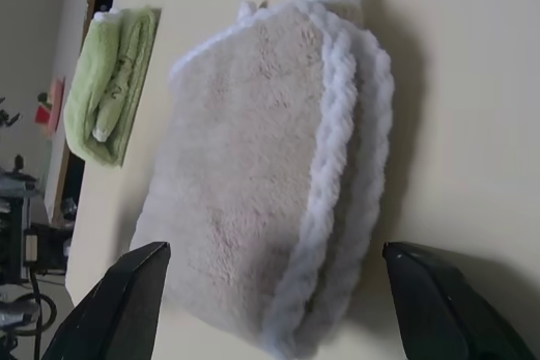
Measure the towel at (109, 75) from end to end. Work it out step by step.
True size ~ 15.9 cm
Edge pixels: (86, 161), (127, 11)
Size in the image = sqrt((127 - 86)**2 + (161 - 11)**2) = 156 px
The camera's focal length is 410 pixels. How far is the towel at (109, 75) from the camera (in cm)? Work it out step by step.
Distance from the camera = focal length * true size / size in the image = 410 * 15.9 / 156 = 41.8 cm
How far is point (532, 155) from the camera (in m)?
0.102
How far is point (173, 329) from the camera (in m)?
0.290
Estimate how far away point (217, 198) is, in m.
0.175
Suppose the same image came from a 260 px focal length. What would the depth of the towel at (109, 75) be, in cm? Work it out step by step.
Distance from the camera = focal length * true size / size in the image = 260 * 15.9 / 156 = 26.5 cm
